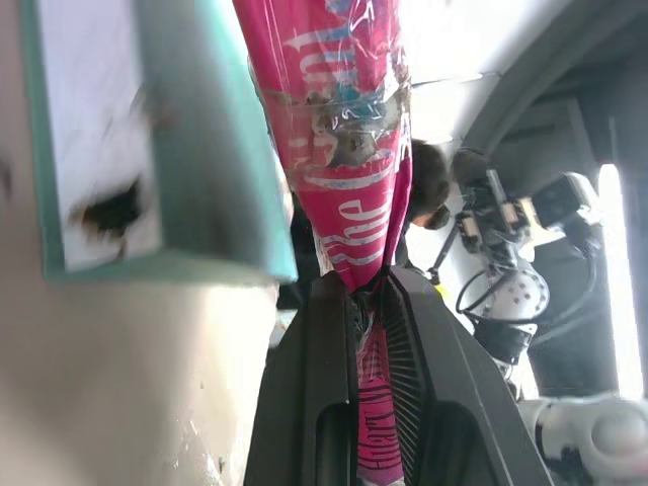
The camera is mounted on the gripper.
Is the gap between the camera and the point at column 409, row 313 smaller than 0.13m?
yes
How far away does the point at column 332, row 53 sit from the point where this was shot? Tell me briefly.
Around 0.056m.
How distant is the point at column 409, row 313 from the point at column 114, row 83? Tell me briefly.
About 0.089m.
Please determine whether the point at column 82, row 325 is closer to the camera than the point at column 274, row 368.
no
